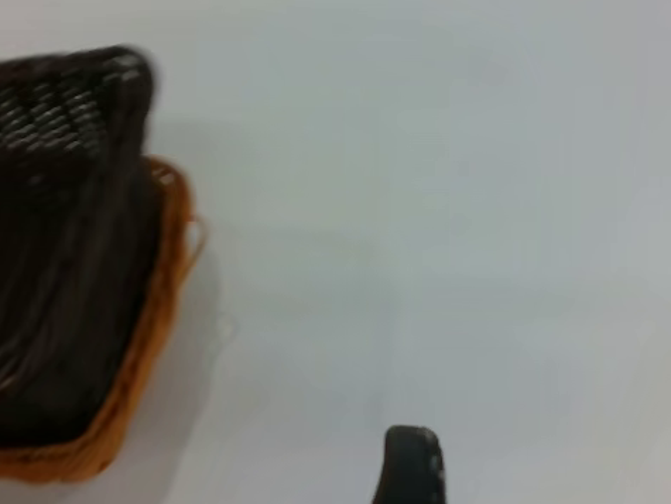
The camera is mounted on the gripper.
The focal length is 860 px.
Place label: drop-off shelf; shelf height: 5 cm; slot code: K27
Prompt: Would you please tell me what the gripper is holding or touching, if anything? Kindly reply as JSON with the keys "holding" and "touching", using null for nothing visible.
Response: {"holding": null, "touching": null}

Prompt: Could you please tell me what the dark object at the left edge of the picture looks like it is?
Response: It looks like a black basket with an openwork, mesh-like side.

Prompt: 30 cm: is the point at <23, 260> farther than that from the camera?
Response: yes

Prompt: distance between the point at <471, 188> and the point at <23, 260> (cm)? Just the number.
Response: 29.0

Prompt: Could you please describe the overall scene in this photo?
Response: The photo is a blurry close view of a plain, pale surface that fills most of the frame. A black basket-like container and something orange-brown beneath or around it are partly visible on one side. A dark tip, probably part of the gripper, pokes in from the bottom edge.

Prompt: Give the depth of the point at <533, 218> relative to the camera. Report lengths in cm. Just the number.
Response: 56.0

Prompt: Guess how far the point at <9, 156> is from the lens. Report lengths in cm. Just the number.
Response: 50.4

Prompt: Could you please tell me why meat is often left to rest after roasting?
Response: Resting lets the juices settle back through the meat, so it stays moister when sliced.

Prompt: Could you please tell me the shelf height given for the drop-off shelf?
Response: The shelf height is 5 cm.

